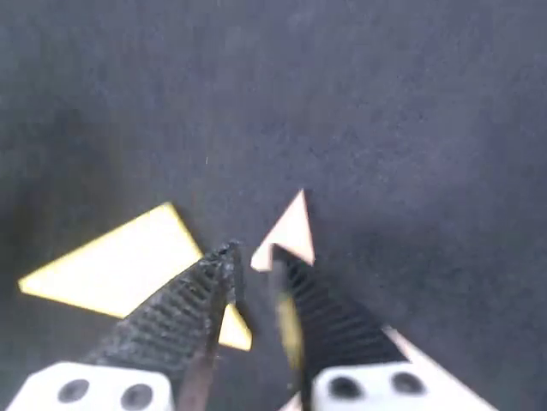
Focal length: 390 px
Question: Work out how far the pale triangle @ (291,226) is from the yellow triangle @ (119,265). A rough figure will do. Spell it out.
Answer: Three inches.

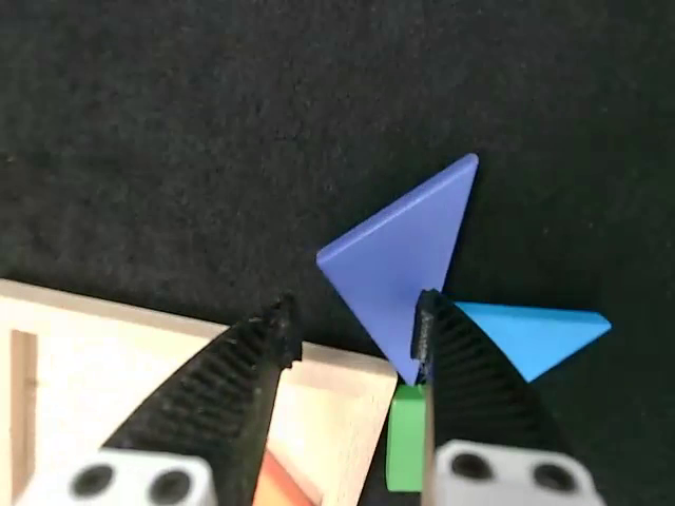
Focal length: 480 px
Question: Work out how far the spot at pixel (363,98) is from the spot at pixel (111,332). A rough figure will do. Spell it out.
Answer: Four inches.

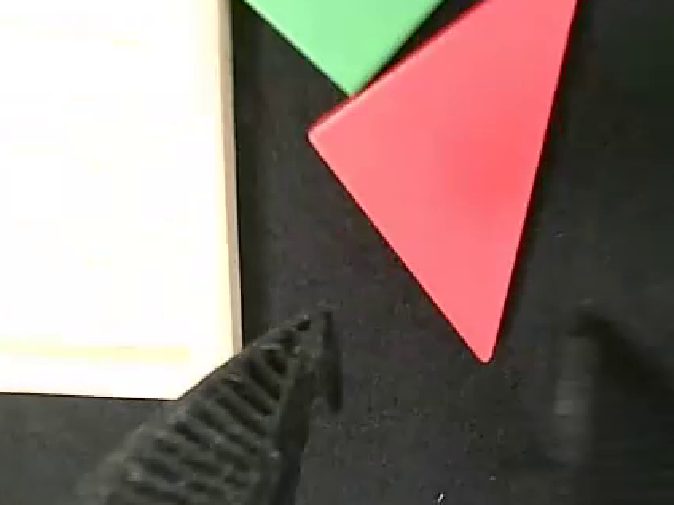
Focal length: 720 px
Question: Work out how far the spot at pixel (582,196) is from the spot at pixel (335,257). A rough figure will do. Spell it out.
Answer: Two inches.

